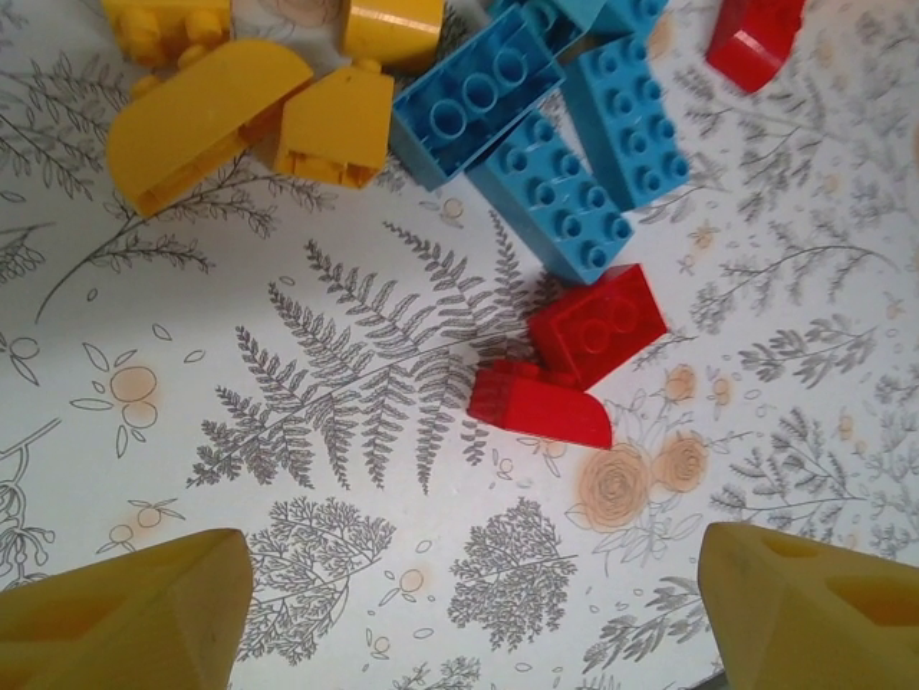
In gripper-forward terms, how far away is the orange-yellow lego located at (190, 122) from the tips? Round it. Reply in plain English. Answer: Looking down the gripper's axis, the fingertips are behind the orange-yellow lego located at (190, 122) by 4in.
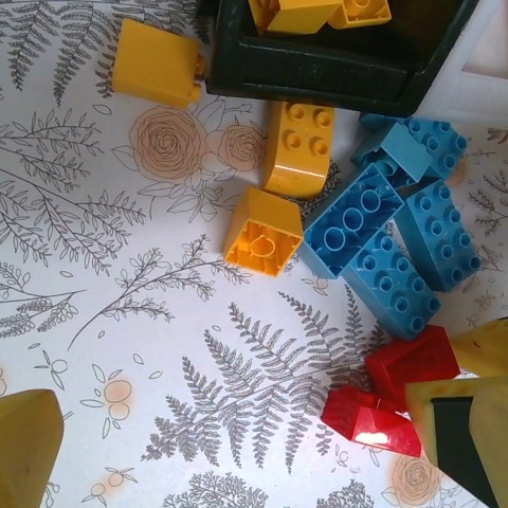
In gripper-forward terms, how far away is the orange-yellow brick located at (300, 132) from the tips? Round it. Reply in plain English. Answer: Looking down the gripper's axis, the fingertips are behind the orange-yellow brick located at (300, 132) by 6in.
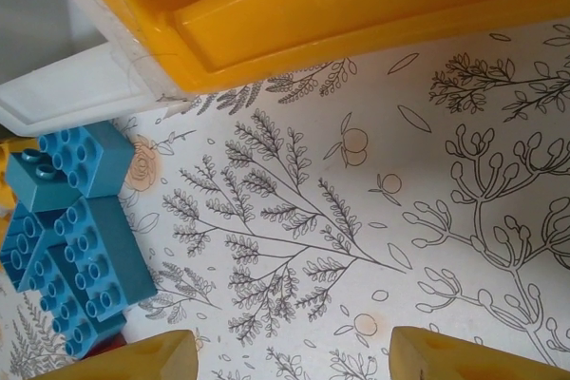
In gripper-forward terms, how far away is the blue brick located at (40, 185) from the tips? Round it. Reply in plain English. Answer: Looking down the gripper's axis, the fingertips are behind the blue brick located at (40, 185) by 4in.
